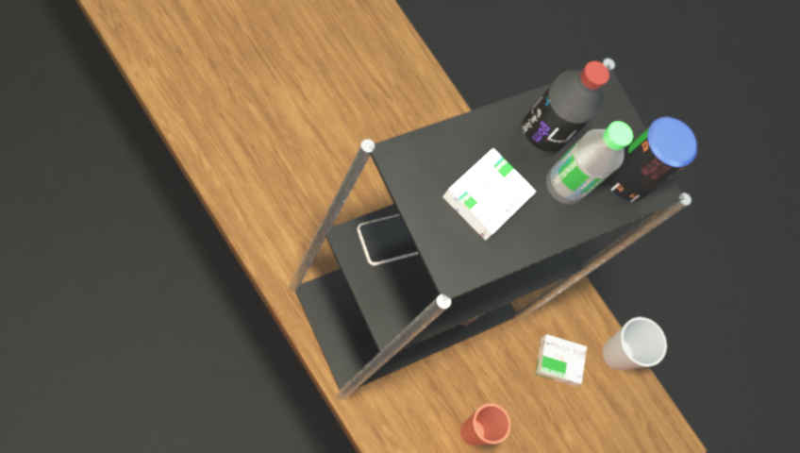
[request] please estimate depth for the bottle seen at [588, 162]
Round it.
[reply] 111 cm
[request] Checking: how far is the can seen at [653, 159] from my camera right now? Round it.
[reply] 113 cm
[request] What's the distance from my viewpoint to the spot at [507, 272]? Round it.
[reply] 115 cm
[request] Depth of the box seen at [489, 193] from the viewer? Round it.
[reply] 115 cm
